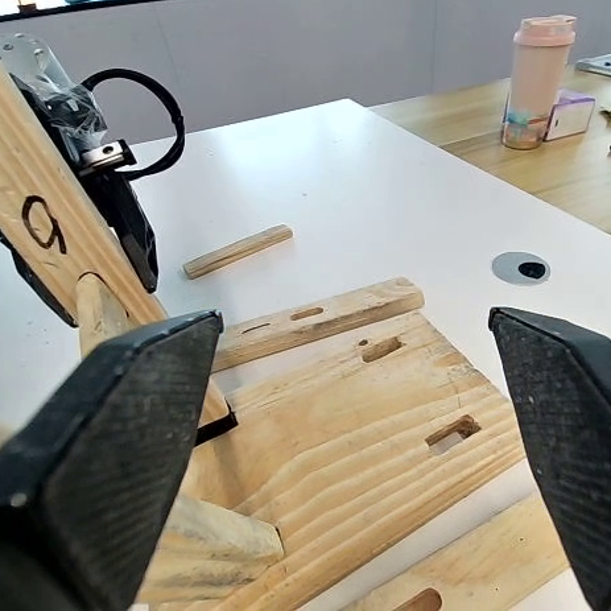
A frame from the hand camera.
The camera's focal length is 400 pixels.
Q: narrower than 2 inches, the pink bottle?
A: No
Q: The pink bottle at pixel (540, 77) to the short loose crossbar at pixel (236, 252), how far (inches)? Round it.
A: 20
Q: depth check: the short loose crossbar vs the pink bottle, which is farther
A: pink bottle
